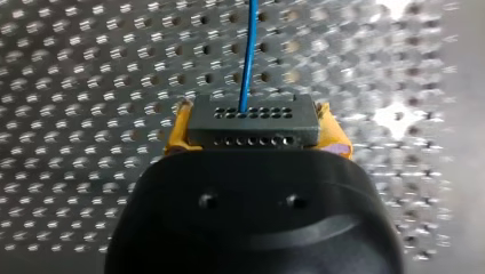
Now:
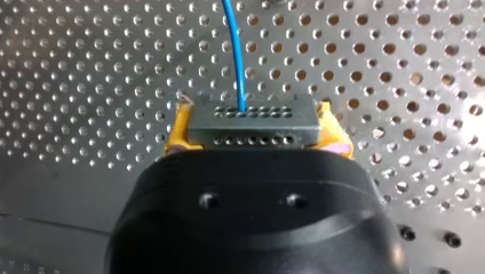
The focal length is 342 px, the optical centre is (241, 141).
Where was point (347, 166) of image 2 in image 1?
on the gripper
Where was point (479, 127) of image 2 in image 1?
hidden
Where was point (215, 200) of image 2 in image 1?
on the gripper
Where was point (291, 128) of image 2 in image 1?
moved
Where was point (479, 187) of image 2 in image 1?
hidden
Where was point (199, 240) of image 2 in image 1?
on the gripper
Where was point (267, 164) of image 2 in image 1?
on the gripper
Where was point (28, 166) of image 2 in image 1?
out of view
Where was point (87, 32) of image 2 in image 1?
out of view
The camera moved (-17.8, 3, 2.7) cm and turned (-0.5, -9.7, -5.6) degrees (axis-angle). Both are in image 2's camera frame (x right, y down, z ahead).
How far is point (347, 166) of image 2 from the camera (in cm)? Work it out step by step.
In image 1: it moves with the camera, so can't triangulate
Depth by eye ~ 8.8 cm
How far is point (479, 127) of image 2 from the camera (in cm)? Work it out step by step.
In image 1: hidden, so can't triangulate
Depth by eye ~ 23.5 cm
